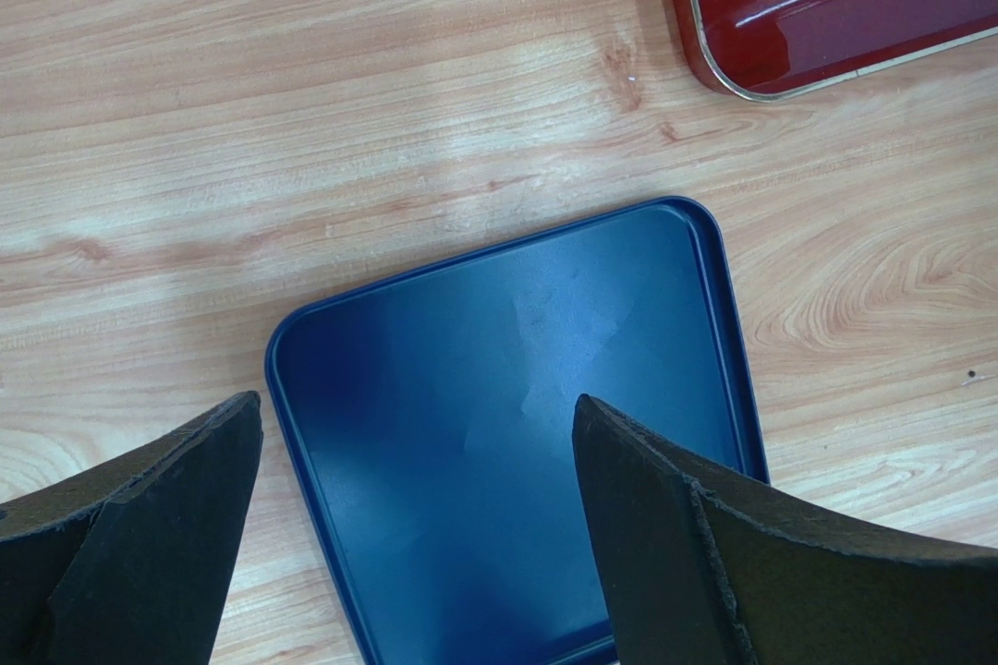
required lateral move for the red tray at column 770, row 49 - Right.
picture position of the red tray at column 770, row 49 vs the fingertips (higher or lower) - Higher.
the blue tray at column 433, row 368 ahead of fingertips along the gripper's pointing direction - 6.2 centimeters.
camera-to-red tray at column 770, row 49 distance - 24.0 centimeters.
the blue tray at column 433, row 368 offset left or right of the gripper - Right: 0.6 centimeters.
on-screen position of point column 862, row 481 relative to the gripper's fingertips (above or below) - Below.
